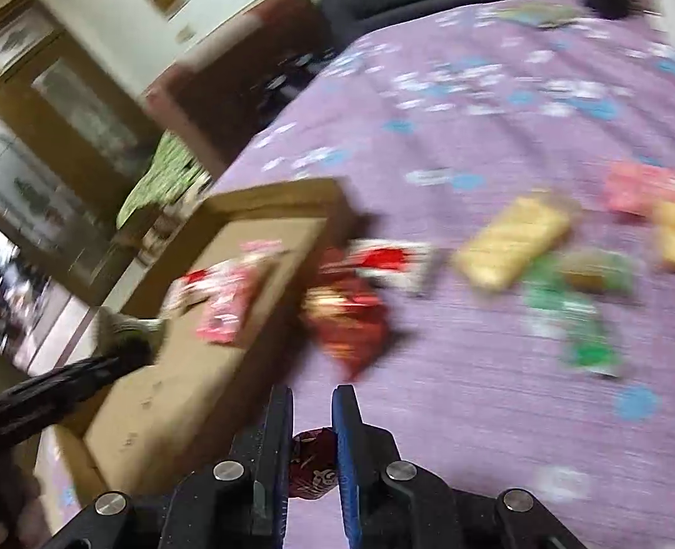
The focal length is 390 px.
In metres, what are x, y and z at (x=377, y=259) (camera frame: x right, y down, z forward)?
(0.026, -0.010, 0.247)

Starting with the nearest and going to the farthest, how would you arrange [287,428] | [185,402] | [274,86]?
[287,428] → [185,402] → [274,86]

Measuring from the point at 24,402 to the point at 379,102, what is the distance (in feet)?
1.44

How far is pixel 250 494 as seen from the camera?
7.1 cm

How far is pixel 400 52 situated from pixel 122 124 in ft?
10.21

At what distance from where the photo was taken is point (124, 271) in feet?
9.38

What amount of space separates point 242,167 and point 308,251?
0.970 ft

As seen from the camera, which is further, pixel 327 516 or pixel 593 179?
pixel 593 179

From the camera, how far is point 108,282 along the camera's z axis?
108.99 inches

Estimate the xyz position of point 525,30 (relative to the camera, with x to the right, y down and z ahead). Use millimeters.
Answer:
(248, -316, 378)

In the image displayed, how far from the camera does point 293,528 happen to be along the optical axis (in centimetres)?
16.6

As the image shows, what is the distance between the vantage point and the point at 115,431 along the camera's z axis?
0.28 meters

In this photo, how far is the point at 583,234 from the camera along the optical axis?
0.19m

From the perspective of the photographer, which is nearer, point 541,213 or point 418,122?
point 541,213

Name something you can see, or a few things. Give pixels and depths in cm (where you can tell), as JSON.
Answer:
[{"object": "cardboard box", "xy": [200, 384]}, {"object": "dark red foil bag", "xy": [350, 327], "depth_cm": 21.1}, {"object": "small red wrapped candy", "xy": [311, 466], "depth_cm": 10.8}, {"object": "purple floral tablecloth", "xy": [500, 428], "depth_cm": 15.3}]

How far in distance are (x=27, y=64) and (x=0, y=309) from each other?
2637 millimetres

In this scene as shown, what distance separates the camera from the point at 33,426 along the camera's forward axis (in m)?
0.13

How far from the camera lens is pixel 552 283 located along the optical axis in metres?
0.18
